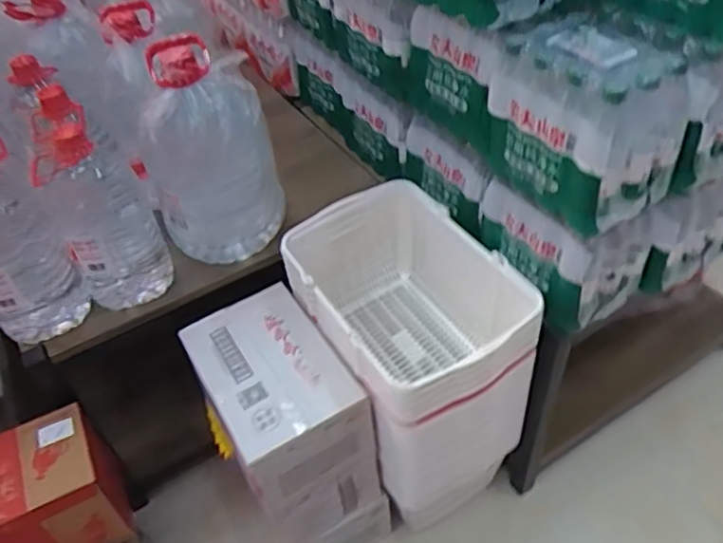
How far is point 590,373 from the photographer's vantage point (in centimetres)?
147.4

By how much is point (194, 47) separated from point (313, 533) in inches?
36.06

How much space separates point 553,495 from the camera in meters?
1.371

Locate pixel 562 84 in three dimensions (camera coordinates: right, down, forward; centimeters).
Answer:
(25.8, -24.0, 81.2)

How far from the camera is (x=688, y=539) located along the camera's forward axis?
130.1 centimetres

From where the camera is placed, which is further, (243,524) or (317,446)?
(243,524)

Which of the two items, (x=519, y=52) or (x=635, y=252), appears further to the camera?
(x=635, y=252)

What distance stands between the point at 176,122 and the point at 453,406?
25.80 inches

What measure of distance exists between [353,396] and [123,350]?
0.475 meters

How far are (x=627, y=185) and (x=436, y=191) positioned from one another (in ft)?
1.339

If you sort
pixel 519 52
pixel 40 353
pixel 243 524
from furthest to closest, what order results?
pixel 243 524, pixel 40 353, pixel 519 52

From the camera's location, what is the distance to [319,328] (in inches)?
45.83

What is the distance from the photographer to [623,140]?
79.4 centimetres

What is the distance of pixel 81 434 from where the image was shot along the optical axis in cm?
113.0

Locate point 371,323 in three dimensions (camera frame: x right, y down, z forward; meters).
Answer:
(0.021, 0.106, 1.299)

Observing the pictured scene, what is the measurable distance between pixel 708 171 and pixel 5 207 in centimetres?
111.3

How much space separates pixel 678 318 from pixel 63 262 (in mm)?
1364

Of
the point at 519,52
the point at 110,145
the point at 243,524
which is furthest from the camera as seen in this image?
the point at 243,524

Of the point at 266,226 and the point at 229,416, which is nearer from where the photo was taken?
the point at 229,416

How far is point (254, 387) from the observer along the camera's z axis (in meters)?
1.074

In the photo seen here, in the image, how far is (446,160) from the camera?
3.783 ft

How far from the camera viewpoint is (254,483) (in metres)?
1.024

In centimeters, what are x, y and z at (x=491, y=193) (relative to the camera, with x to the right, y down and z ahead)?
(21.8, -13.2, 106.3)
